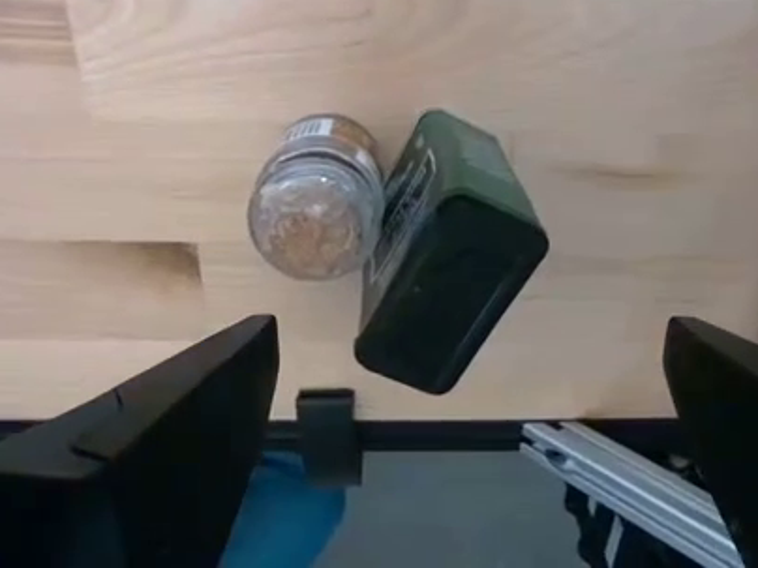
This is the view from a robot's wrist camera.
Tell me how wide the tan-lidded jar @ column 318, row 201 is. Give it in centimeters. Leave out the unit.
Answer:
3.8
